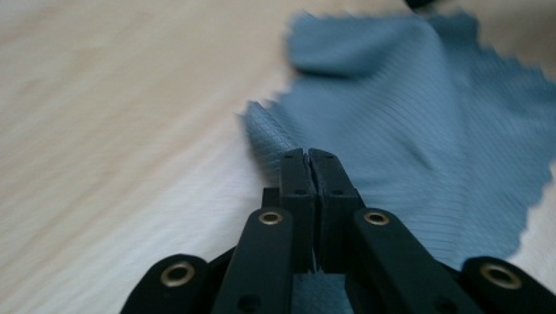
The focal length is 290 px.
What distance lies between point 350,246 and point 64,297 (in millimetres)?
128

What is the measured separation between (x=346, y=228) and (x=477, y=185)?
7.5cm

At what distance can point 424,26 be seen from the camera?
0.480 ft

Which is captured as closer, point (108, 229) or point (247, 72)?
point (108, 229)

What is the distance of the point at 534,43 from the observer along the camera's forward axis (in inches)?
6.69

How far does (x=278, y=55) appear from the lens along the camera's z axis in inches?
7.04

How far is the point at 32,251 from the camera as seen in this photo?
0.434 ft

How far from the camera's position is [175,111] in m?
0.164

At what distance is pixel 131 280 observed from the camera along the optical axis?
0.124 m

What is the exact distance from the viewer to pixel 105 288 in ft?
0.404

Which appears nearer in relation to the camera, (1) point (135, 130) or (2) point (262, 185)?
(2) point (262, 185)

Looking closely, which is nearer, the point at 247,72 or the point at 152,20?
the point at 247,72

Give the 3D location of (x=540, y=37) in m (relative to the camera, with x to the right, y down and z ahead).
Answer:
(0.159, -0.073, 0.172)

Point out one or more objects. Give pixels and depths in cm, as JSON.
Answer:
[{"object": "cloth", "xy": [426, 131], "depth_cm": 11.9}]

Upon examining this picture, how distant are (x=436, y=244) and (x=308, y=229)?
5.0 centimetres

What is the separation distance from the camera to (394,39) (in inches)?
5.92

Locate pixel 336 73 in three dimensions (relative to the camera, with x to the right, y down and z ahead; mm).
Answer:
(34, -48, 164)

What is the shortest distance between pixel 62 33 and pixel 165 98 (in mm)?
109
